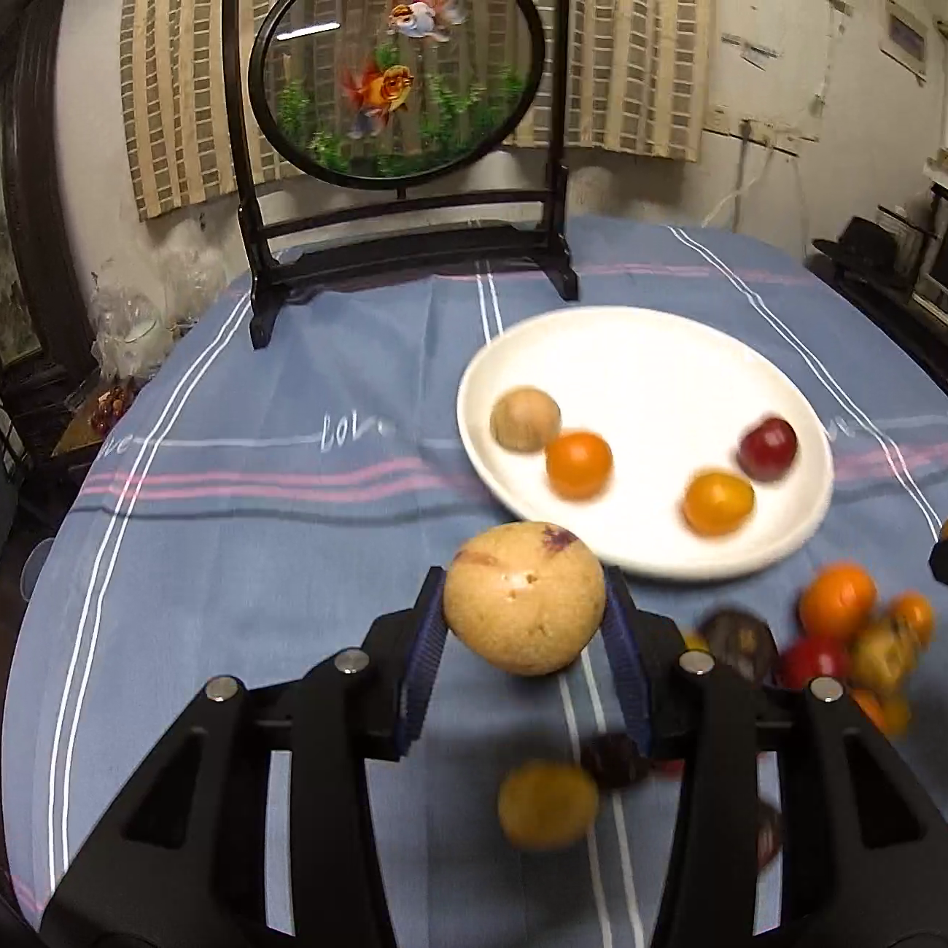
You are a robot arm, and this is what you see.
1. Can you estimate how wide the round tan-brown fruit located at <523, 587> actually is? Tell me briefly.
About 3.9 centimetres across.
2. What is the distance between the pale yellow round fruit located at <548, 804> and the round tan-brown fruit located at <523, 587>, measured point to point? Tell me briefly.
About 9.9 centimetres, straight-line.
